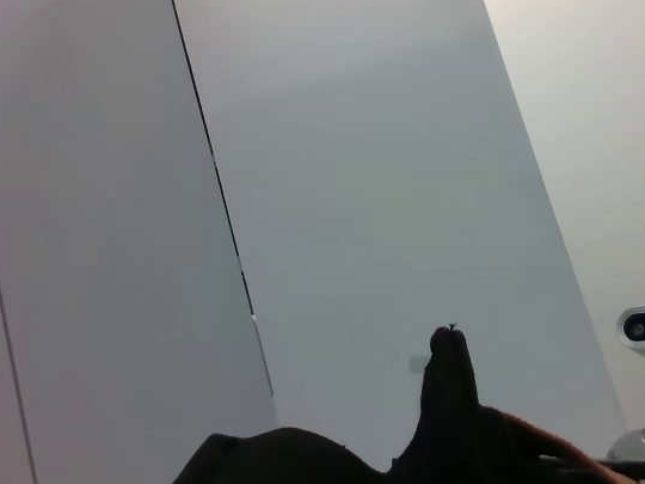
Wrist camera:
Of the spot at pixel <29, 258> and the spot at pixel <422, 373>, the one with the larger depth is the spot at pixel <422, 373>.
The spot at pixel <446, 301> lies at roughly 35 in from the camera.
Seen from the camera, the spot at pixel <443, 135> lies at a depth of 36 in.
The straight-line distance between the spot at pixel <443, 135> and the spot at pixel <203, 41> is 15 in.
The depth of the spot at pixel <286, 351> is 38 in.
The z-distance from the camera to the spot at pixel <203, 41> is 41 in.
